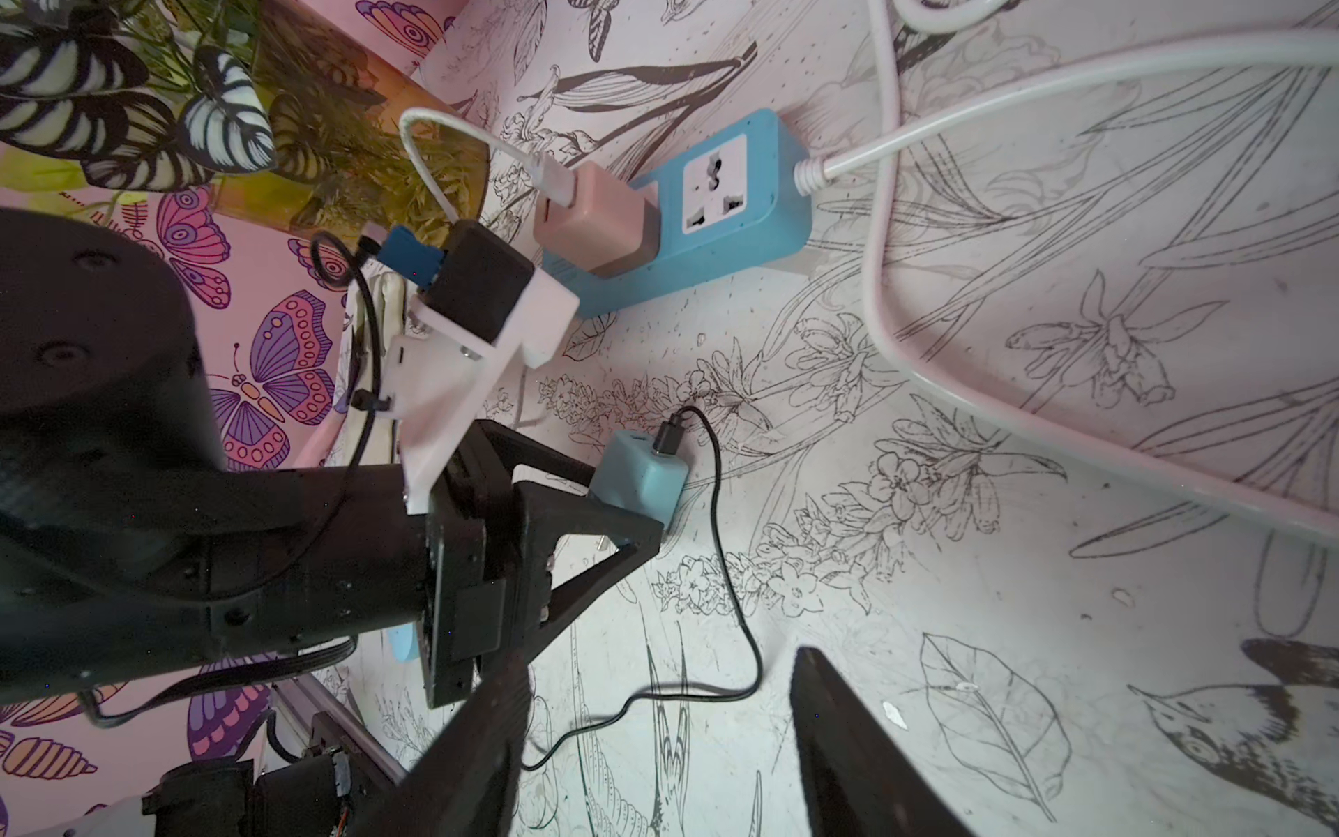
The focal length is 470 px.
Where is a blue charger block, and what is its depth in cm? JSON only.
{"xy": [643, 479], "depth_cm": 21.7}
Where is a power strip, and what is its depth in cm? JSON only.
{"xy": [723, 210], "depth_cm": 20.5}
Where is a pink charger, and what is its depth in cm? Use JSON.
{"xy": [591, 217], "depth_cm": 19.6}
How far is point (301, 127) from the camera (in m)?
0.34
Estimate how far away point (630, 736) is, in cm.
23.6
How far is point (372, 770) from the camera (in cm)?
40.3
